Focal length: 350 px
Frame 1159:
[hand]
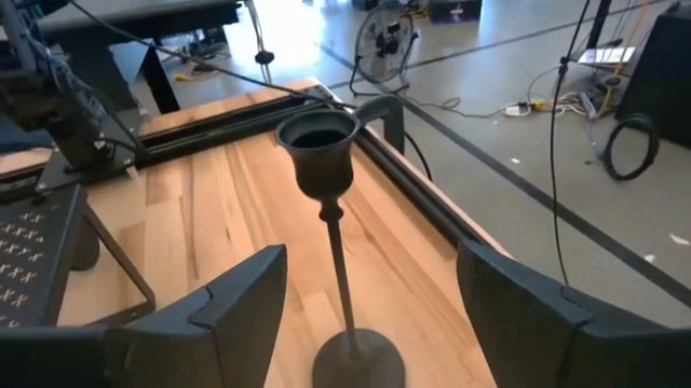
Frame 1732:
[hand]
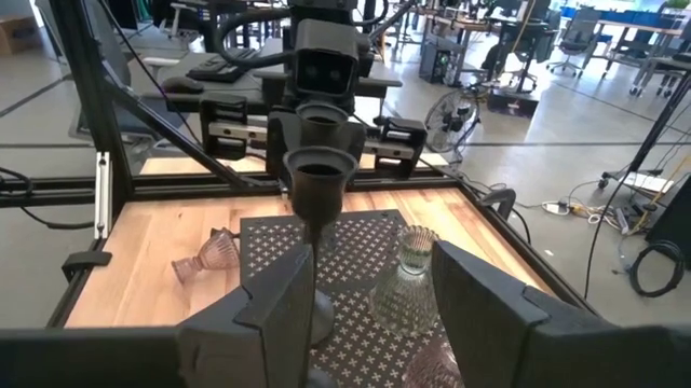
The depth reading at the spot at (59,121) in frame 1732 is 117.7 inches.
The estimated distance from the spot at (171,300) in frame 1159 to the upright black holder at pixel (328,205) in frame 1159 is 10.1 inches.
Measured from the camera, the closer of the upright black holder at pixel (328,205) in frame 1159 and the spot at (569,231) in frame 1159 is the upright black holder at pixel (328,205) in frame 1159.
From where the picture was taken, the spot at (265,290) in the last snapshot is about 2.8 inches away.
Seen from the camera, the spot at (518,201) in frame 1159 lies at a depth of 63.2 inches.
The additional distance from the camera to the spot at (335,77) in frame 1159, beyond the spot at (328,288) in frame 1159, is 100.8 inches.
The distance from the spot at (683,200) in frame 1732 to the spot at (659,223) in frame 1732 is 7.3 inches.
